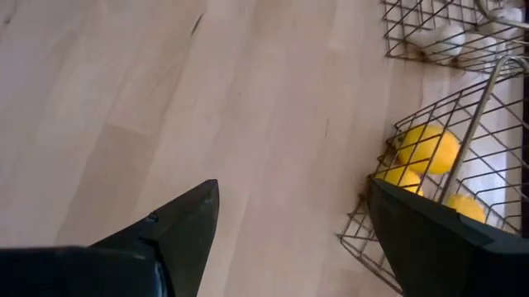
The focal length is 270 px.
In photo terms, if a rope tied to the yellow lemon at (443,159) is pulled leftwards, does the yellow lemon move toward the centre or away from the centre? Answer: Toward the centre.
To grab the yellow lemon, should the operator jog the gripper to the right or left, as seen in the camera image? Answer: Right.
